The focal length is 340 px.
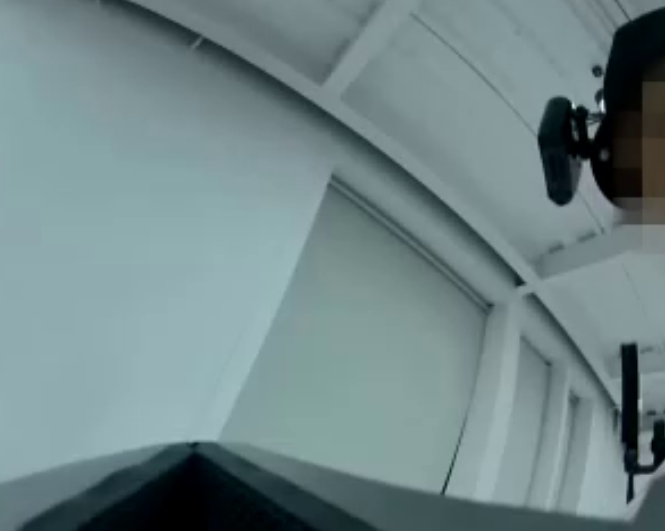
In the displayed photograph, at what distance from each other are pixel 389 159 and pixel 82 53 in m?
1.677

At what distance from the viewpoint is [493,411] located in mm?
2061

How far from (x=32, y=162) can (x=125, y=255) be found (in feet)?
1.708

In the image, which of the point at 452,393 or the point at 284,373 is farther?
the point at 452,393

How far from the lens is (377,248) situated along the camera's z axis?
1948mm

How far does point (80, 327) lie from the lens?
2.780 feet

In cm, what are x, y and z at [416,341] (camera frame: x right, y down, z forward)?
(46.8, 40.6, 196.2)

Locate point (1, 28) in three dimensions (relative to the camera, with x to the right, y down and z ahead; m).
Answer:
(-1.405, -1.206, 0.914)

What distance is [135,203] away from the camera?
1086 mm

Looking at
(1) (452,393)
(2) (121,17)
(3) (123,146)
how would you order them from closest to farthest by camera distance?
(3) (123,146) < (2) (121,17) < (1) (452,393)

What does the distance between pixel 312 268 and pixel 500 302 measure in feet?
5.070

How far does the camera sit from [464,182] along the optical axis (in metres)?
2.061

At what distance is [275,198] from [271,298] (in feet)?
1.482

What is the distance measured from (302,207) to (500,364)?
1.629 meters

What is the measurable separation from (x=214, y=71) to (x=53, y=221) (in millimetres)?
1127

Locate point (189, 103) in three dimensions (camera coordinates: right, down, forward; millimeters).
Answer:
(-594, -754, 1382)

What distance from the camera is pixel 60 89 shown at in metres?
1.024

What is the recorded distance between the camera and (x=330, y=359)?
156.6cm

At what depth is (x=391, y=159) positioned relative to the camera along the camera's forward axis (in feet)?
6.592

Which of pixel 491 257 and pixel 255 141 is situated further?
pixel 491 257

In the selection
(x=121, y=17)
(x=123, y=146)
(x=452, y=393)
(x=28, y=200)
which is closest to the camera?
(x=28, y=200)

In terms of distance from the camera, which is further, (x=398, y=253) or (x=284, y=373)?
(x=398, y=253)

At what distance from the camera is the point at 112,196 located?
3.411 feet
